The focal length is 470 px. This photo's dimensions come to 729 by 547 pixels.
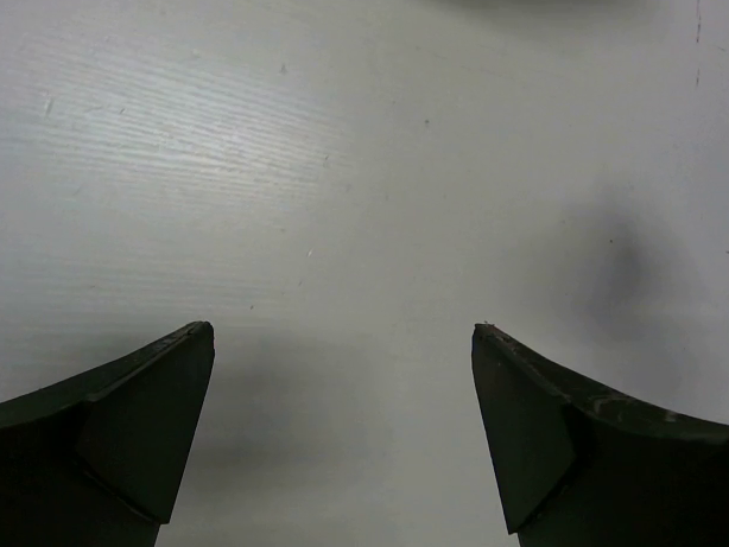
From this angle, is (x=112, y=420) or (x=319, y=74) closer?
(x=112, y=420)

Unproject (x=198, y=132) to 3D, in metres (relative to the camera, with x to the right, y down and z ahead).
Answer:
(-0.083, -0.071, 0.233)

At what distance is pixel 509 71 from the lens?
0.31 meters

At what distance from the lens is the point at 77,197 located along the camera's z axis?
213mm

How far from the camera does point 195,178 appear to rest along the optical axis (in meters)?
0.23

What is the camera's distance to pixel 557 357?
1.136 ft

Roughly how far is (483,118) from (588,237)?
0.12 m

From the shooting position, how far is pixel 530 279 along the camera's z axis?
0.33 meters

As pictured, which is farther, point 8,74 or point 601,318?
point 601,318

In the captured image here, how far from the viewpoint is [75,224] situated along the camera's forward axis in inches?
8.41

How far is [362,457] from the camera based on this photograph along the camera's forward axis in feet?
0.94

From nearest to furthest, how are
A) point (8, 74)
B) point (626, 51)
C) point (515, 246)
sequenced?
point (8, 74) → point (515, 246) → point (626, 51)

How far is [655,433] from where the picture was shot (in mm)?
62

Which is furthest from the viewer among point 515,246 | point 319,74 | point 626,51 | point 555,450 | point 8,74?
point 626,51

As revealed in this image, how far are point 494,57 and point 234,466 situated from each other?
0.967 feet

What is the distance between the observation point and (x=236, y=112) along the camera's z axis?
240 millimetres

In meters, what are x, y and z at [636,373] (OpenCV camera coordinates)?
(0.226, 0.083, 0.385)

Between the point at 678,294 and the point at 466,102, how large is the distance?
0.26 meters

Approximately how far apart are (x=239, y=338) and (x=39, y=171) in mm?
121

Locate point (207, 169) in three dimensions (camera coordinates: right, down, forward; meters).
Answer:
(-0.080, -0.053, 0.236)

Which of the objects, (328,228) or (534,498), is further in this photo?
(328,228)

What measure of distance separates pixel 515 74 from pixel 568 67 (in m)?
0.05

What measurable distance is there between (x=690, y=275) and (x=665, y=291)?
34 millimetres
